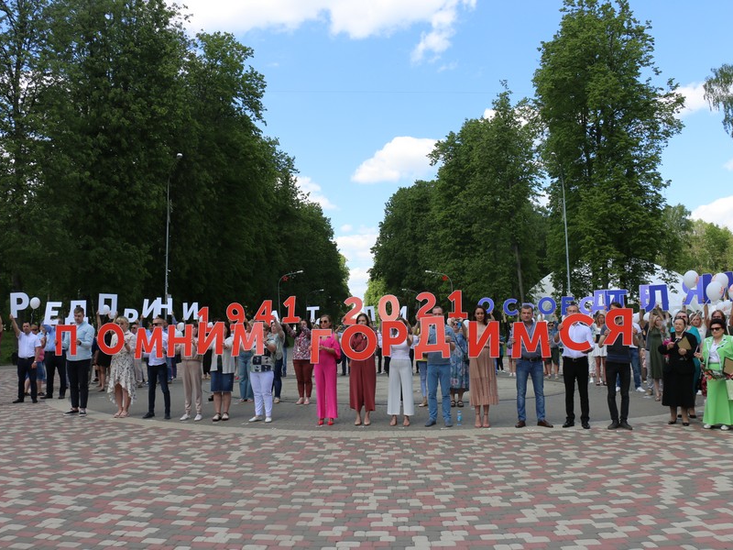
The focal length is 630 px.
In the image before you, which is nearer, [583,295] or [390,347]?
[390,347]

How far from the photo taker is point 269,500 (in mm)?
6297

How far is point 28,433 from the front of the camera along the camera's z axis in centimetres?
1052

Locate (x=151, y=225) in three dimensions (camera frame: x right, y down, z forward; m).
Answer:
(-10.72, -2.49, 31.70)

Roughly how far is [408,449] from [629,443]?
3.17 meters

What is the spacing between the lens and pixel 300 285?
67.8m

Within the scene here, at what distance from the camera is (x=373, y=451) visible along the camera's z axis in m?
8.82

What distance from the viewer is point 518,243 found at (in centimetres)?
4486

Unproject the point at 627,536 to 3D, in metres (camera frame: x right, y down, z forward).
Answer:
(2.09, 2.10, 5.08)

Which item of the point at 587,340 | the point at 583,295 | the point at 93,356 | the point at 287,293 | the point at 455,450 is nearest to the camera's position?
the point at 455,450

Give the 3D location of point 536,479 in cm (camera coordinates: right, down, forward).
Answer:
(187, 226, 698)

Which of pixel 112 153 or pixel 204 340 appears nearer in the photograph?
pixel 204 340

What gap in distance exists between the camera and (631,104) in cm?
3065

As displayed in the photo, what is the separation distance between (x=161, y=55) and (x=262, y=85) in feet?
36.7

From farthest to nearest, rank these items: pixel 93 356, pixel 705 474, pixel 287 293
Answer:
1. pixel 287 293
2. pixel 93 356
3. pixel 705 474

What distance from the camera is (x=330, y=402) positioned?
37.1 ft

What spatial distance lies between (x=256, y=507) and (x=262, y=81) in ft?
129

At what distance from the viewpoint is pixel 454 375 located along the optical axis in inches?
507

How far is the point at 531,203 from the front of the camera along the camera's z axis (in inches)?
2192

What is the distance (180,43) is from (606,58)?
74.3 feet

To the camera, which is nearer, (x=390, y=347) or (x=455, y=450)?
(x=455, y=450)

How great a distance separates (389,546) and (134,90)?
2917 centimetres

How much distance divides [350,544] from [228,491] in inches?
82.9
